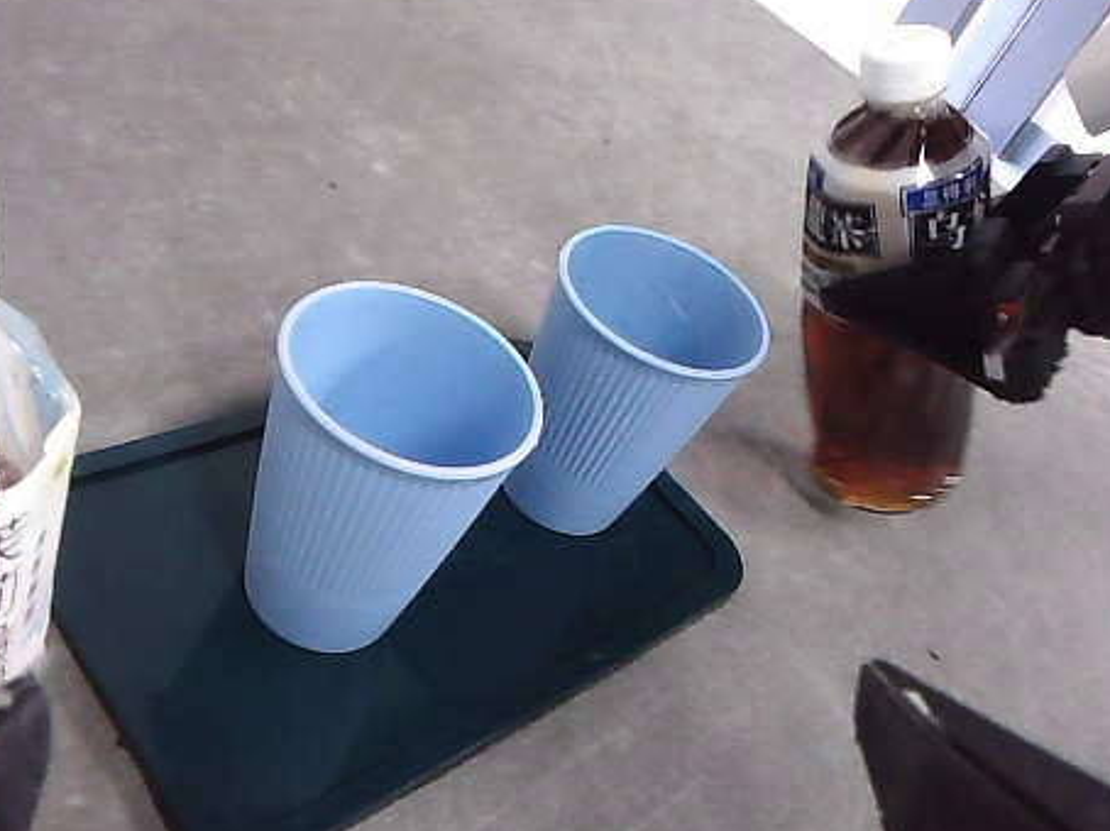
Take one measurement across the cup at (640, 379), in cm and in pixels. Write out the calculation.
True size ≈ 12.2 cm
Endpoints: (595, 532), (681, 244)
Size in the image = sqrt((681 - 595)^2 + (532 - 244)^2) = 301 px
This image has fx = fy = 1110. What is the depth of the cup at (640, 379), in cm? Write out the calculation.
Distance = focal length * true size / size in the image = 1110 * 12.2 / 301 = 45.0 cm
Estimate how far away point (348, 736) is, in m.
0.36
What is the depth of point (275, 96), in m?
0.64
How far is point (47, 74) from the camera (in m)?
0.57
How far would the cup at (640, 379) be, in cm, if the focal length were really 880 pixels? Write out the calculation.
Distance = focal length * true size / size in the image = 880 * 12.2 / 301 = 35.7 cm
